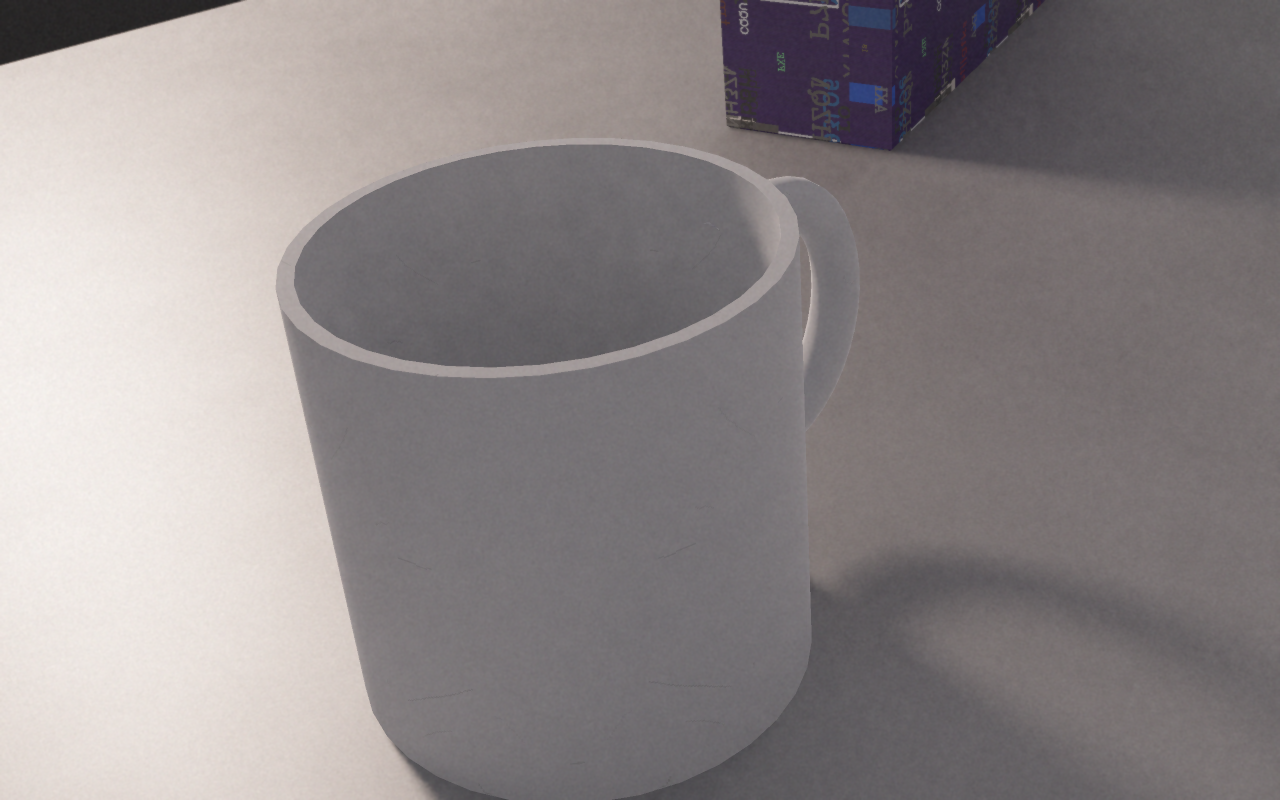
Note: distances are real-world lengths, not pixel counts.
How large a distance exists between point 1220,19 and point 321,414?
1.419 feet

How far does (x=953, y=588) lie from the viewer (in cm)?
32.0

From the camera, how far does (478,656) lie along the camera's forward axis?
264 mm

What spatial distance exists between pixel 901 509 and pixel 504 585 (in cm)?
11.8

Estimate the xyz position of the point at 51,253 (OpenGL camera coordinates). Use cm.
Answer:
(-17.8, 4.4, -48.7)

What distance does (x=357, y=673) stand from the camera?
0.313m

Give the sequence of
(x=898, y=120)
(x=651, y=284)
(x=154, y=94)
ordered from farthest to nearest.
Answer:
(x=154, y=94) > (x=898, y=120) > (x=651, y=284)

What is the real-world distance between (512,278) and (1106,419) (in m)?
0.143

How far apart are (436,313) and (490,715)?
0.083 m

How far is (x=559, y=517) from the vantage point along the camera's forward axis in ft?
0.809

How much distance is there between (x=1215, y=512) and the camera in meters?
0.334

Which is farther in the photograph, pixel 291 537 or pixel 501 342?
pixel 291 537

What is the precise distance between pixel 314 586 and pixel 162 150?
0.264 m

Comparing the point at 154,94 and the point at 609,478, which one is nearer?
the point at 609,478

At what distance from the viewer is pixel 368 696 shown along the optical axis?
304mm

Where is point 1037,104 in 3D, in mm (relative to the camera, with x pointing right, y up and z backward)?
(129, 96, -524)

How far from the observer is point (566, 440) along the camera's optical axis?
0.786ft

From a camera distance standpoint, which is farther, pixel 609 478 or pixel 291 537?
pixel 291 537

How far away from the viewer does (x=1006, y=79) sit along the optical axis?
54.4 cm

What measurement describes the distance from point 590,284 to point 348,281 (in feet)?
0.167

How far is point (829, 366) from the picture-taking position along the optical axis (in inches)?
13.17

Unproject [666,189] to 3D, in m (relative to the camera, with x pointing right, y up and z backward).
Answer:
(0.005, 0.040, -0.303)

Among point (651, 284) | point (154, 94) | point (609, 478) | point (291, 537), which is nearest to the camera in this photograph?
point (609, 478)
